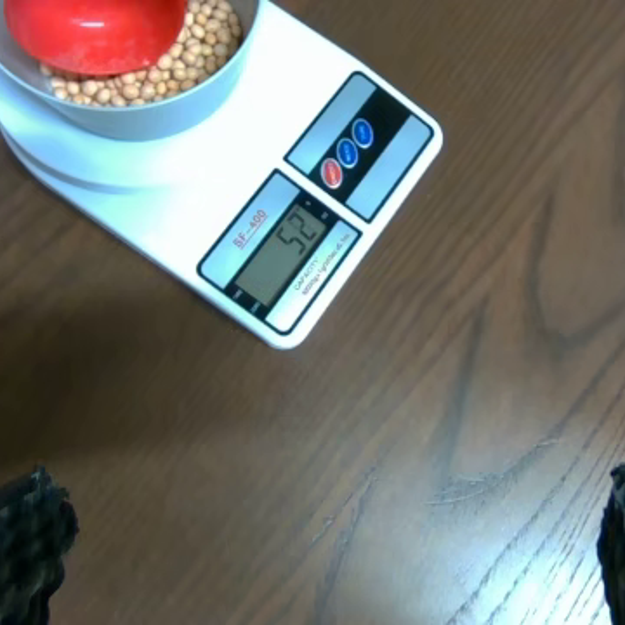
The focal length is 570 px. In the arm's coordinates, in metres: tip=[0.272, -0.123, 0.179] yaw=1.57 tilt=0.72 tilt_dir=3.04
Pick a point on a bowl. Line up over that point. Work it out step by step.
Bowl: at (146, 122)
Spot straight below the gripper: (306, 480)
Offset right in the image ≈ -0.072 m
Offset up in the image ≈ 0.144 m
Image right, in the arm's axes = (cos(yaw), sin(yaw)) = (cos(1.57), sin(1.57)) = (0.001, 1.000)
Image up, in the arm's axes = (-sin(yaw), cos(yaw)) = (-1.000, 0.001)
Move = offset right × image right + offset up × image up = -0.072 × (0.001, 1.000) + 0.144 × (-1.000, 0.001) = (-0.144, -0.072) m
Goal = tip + move = (0.272, -0.123) + (-0.144, -0.072) = (0.128, -0.195) m
Length of the move = √((-0.144)² + (-0.072)²) = 0.161 m
Lined up before moving (within 0.02 m)? 0.161 ≥ 0.02, so no
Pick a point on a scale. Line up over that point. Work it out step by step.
Scale: at (254, 200)
Spot straight below the gripper: (306, 480)
Offset right in the image ≈ -0.030 m
Offset up in the image ≈ 0.134 m
Image right, in the arm's axes = (cos(yaw), sin(yaw)) = (cos(1.57), sin(1.57)) = (0.001, 1.000)
Image up, in the arm's axes = (-sin(yaw), cos(yaw)) = (-1.000, 0.001)
Move = offset right × image right + offset up × image up = -0.030 × (0.001, 1.000) + 0.134 × (-1.000, 0.001) = (-0.134, -0.030) m
Goal = tip + move = (0.272, -0.123) + (-0.134, -0.030) = (0.138, -0.153) m
Length of the move = √((-0.134)² + (-0.030)²) = 0.137 m
Lined up before moving (within 0.02 m)? 0.137 ≥ 0.02, so no
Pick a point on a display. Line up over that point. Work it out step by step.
Display: at (296, 235)
Spot straight below the gripper: (306, 480)
Offset right in the image ≈ -0.008 m
Offset up in the image ≈ 0.118 m
Image right, in the arm's axes = (cos(yaw), sin(yaw)) = (cos(1.57), sin(1.57)) = (0.001, 1.000)
Image up, in the arm's axes = (-sin(yaw), cos(yaw)) = (-1.000, 0.001)
Move = offset right × image right + offset up × image up = -0.008 × (0.001, 1.000) + 0.118 × (-1.000, 0.001) = (-0.118, -0.008) m
Goal = tip + move = (0.272, -0.123) + (-0.118, -0.008) = (0.154, -0.131) m
Length of the move = √((-0.118)² + (-0.008)²) = 0.118 m
Lined up before moving (within 0.02 m)? 0.118 ≥ 0.02, so no
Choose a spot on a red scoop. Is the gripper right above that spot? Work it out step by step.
Red scoop: at (99, 37)
Spot straight below the gripper: (306, 480)
Offset right in the image ≈ -0.091 m
Offset up in the image ≈ 0.176 m
Image right, in the arm's axes = (cos(yaw), sin(yaw)) = (cos(1.57), sin(1.57)) = (0.001, 1.000)
Image up, in the arm's axes = (-sin(yaw), cos(yaw)) = (-1.000, 0.001)
Move = offset right × image right + offset up × image up = -0.091 × (0.001, 1.000) + 0.176 × (-1.000, 0.001) = (-0.176, -0.091) m
Goal = tip + move = (0.272, -0.123) + (-0.176, -0.091) = (0.096, -0.214) m
Length of the move = √((-0.176)² + (-0.091)²) = 0.198 m
Lined up (within 0.02 m)? 0.198 ≥ 0.02, so no
